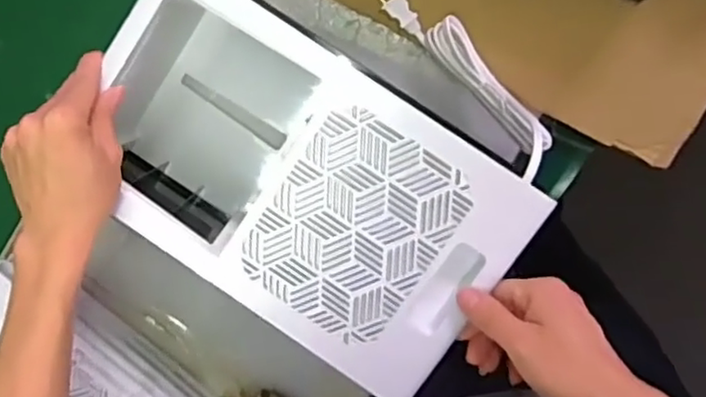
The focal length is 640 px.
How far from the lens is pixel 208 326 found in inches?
27.11

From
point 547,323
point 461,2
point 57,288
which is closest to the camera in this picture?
point 57,288

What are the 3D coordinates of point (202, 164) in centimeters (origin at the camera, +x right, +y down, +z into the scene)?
(-15.5, -3.5, 63.8)

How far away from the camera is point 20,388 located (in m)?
0.402

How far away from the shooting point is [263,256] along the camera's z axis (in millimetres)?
503

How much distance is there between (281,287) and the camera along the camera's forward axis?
0.508m

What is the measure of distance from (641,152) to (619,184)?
3.700 feet

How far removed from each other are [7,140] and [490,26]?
1.403 feet

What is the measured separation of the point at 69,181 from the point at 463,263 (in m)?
0.300

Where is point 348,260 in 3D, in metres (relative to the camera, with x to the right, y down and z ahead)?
(-0.006, 0.046, 0.501)

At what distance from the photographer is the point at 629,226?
66.50 inches

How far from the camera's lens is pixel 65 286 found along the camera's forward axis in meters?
0.421

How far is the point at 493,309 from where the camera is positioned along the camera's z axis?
478 mm

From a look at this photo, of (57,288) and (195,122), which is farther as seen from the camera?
(195,122)

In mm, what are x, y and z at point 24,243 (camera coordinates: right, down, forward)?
(-226, 31, 424)

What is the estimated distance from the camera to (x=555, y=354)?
452 millimetres

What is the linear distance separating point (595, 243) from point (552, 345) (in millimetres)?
1369

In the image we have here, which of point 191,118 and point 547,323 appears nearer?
point 547,323

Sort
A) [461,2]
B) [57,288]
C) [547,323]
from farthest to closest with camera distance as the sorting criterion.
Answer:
[461,2], [547,323], [57,288]

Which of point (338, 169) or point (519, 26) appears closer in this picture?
point (338, 169)

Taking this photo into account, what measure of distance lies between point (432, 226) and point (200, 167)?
26.3 cm

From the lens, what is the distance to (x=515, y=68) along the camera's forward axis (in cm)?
61.6

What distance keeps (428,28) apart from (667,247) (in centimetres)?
129.6
